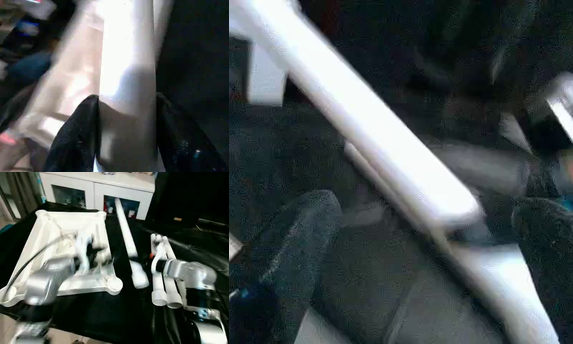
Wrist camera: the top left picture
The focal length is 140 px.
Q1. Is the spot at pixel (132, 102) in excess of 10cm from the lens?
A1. No

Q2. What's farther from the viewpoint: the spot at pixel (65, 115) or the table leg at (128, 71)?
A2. The spot at pixel (65, 115)

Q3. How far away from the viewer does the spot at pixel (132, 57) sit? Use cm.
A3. About 9.0cm

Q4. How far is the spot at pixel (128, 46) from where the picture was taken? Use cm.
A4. About 9.1cm

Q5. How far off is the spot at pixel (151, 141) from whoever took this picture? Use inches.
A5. About 3.3in

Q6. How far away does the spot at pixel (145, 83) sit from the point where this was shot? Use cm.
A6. About 8.8cm

